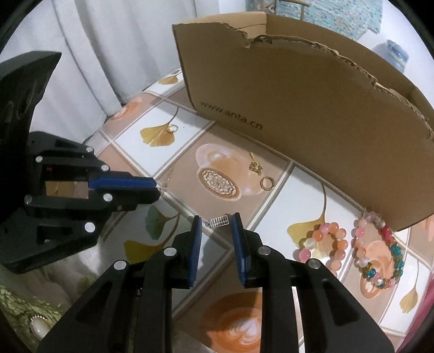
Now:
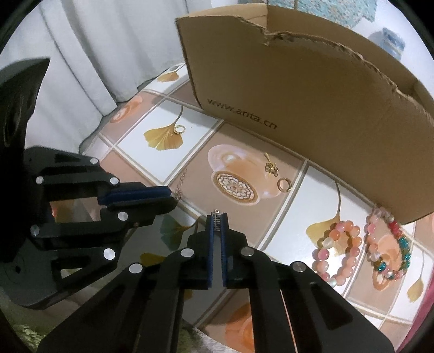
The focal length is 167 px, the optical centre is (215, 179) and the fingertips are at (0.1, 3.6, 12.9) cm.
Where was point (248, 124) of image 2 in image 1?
[236, 125]
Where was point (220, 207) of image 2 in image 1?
[202, 201]
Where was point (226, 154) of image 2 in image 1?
[213, 152]
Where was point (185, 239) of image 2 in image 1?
[167, 231]
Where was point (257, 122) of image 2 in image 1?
[245, 123]
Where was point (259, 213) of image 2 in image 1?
[240, 209]
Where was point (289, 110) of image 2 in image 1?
[272, 111]
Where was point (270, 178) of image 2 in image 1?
[254, 176]
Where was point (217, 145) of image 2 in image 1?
[205, 144]
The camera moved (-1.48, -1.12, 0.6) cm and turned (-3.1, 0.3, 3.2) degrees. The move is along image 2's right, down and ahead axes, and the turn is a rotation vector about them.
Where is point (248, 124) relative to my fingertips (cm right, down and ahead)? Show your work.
In image 1: (236, 125)
Lens distortion: small
Corrected for the turn = (236, 125) rotated by (3.1, -0.3, -3.2) degrees = (232, 114)
Shift in x = 232 − 248 = -16 px
Pixels from centre = 232 − 215 = 17 px
Depth = (focal length × move right − pixels from centre × move ahead) / shift = (167 × (-1.48) − 17 × 0.6) / (-16) = (-247.16 − 10.2) / (-16) = -257.36 / (-16) = 16.1 cm
Right of the camera ≈ 3.3 cm
Down from the camera ≈ -5.6 cm
From the fingertips = (right, down, depth) − fingertips = (3.3, -5.6, 16.1) − (0.1, 3.6, 12.9) = (3.2, -9.2, 3.2) cm
Would closing now pinch that exact spot? no
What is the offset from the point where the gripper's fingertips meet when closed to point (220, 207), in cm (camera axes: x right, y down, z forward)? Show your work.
In image 1: (202, 201)
Lens distortion: small
Corrected for the turn = (202, 201) rotated by (3.1, -0.3, -3.2) degrees = (202, 193)
Shift in x = 202 − 220 = -18 px
Pixels from centre = 202 − 215 = -13 px
Depth = (focal length × move right − pixels from centre × move ahead) / shift = (167 × (-1.48) − (-13) × 0.6) / (-18) = (-247.16 − (-7.8)) / (-18) = -239.36 / (-18) = 13.3 cm
Right of the camera = (x − centre x) × depth / focal length = (220 − 215) × 13.3 / 167 = 0.4 cm
Down from the camera = (y − centre y) × depth / focal length = (207 − 179) × 13.3 / 167 = 2.2 cm
From the fingertips = (right, down, depth) − fingertips = (0.4, 2.2, 13.3) − (0.1, 3.6, 12.9) = (0.3, -1.4, 0.4) cm
Would closing now pinch that exact spot? maybe
